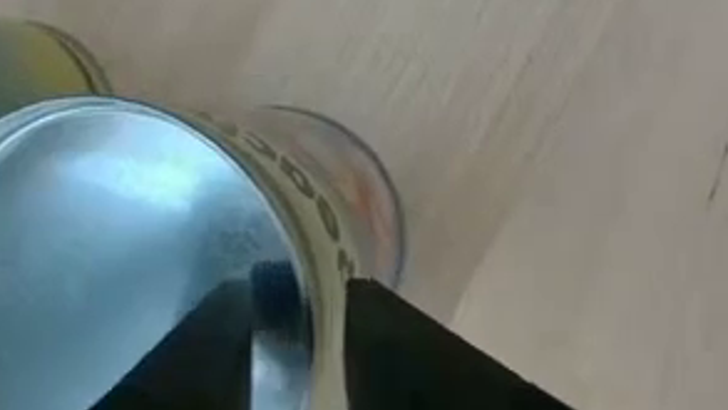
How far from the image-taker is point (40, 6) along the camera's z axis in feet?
0.70

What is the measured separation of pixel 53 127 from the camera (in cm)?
10.4

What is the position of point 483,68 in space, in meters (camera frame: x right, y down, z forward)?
(0.027, -0.032, 0.196)

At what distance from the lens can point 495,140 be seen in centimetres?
19.7

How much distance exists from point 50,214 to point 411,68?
4.42 inches

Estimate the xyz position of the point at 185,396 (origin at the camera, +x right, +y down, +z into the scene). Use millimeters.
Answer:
(-16, 17, 70)

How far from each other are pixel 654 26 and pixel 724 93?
1.39 inches

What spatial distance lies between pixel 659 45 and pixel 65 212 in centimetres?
27.7

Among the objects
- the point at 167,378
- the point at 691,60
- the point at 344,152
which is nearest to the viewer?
the point at 167,378

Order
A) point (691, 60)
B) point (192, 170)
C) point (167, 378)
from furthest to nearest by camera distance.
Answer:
point (691, 60) → point (192, 170) → point (167, 378)

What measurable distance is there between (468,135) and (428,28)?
0.03 metres

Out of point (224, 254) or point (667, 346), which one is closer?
point (224, 254)

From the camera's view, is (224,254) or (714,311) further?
(714,311)

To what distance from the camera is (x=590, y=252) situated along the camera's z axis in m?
0.34

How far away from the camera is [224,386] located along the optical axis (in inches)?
2.89

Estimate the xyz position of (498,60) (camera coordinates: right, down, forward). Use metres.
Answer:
(0.030, -0.034, 0.195)

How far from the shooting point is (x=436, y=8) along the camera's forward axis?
19.6 centimetres

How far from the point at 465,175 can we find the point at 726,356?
18.8 cm

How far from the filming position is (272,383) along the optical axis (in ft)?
0.34

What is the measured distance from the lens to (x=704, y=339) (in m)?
0.34

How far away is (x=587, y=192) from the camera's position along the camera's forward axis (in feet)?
1.11

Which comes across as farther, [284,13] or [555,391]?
[555,391]

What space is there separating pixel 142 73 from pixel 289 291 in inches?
5.00
